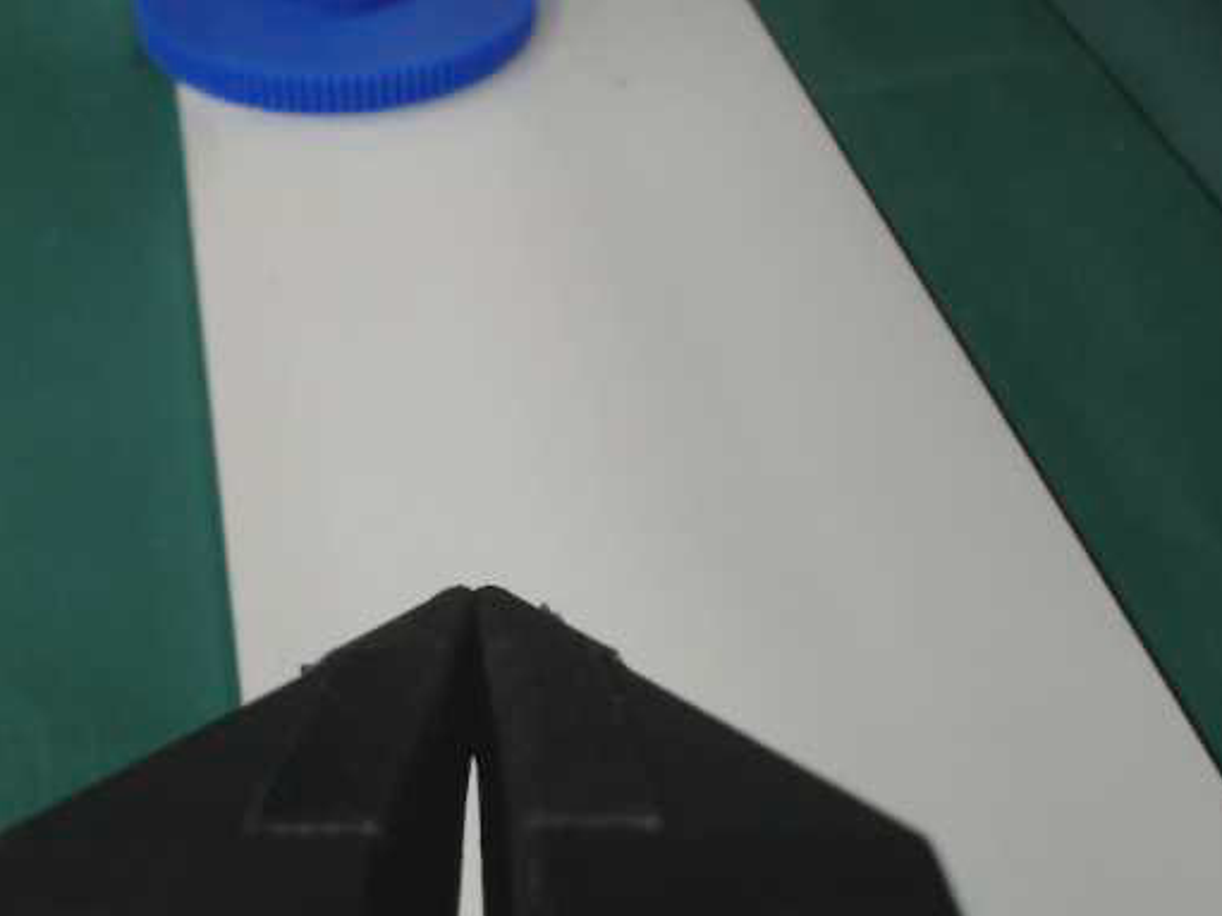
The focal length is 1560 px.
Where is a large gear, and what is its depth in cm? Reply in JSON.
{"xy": [338, 46], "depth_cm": 52.9}
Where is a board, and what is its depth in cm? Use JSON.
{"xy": [637, 357], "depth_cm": 44.6}
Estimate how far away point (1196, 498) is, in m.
0.41
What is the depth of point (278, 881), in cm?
7.9
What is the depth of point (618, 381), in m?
0.44
